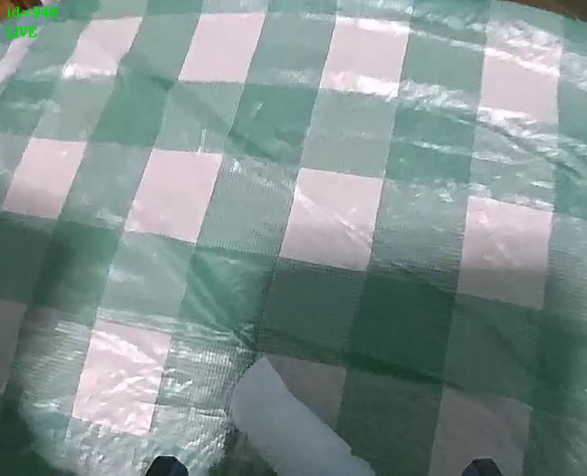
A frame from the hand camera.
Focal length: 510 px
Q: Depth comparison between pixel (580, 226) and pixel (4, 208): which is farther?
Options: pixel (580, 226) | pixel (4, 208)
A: pixel (4, 208)
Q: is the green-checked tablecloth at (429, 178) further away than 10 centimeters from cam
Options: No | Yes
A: Yes
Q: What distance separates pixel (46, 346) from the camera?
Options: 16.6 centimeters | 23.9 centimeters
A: 16.6 centimeters
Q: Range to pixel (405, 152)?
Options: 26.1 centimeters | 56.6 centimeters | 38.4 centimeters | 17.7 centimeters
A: 17.7 centimeters
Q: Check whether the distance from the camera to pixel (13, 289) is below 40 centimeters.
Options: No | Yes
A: Yes
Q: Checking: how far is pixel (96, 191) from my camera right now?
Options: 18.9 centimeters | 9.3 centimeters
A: 18.9 centimeters
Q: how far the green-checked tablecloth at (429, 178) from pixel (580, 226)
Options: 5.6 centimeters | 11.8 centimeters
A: 5.6 centimeters
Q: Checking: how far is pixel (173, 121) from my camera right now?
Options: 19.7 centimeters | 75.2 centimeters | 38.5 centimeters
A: 19.7 centimeters
